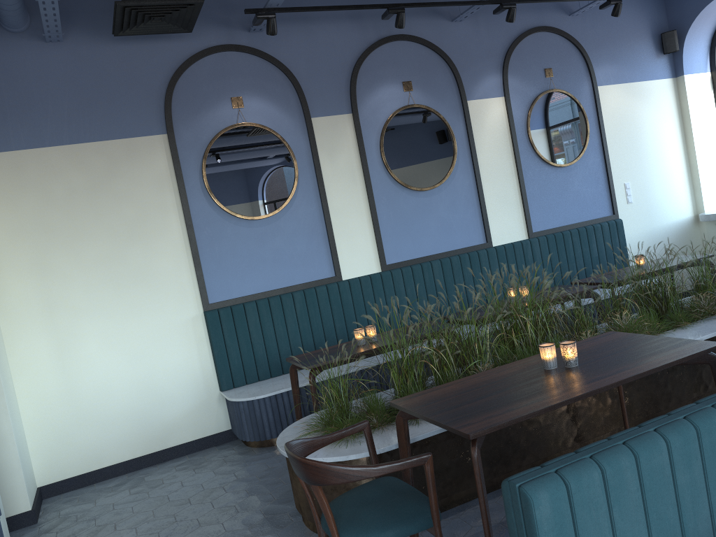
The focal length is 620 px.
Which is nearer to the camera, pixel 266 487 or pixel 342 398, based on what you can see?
pixel 342 398

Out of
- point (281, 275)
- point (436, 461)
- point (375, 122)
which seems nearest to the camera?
point (436, 461)

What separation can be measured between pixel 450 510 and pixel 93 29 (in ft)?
14.7

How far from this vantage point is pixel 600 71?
7.10m

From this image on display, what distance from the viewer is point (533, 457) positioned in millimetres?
3598

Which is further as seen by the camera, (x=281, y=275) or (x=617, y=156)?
(x=617, y=156)

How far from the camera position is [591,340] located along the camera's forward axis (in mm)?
3419

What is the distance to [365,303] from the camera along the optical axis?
582cm

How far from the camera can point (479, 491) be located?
238 centimetres

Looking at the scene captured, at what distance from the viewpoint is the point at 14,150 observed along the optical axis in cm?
477

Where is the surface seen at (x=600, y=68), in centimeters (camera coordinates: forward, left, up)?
(710, -277, 229)

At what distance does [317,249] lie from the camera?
18.8 feet

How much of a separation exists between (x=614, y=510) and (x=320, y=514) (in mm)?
2121

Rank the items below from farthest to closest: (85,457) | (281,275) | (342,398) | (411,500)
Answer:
(281,275) → (85,457) → (342,398) → (411,500)

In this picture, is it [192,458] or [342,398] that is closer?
[342,398]

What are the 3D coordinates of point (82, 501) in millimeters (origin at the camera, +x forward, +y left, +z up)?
(4590, 2042, -1726)

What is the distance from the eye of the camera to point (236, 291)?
5.42 meters

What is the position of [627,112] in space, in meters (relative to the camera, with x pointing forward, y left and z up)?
(7.25, -3.15, 1.82)

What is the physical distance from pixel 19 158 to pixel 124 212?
33.6 inches

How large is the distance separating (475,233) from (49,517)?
4490 millimetres

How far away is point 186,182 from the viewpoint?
17.3 feet

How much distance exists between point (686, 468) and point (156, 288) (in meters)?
4.38

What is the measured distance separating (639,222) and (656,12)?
2.55 m
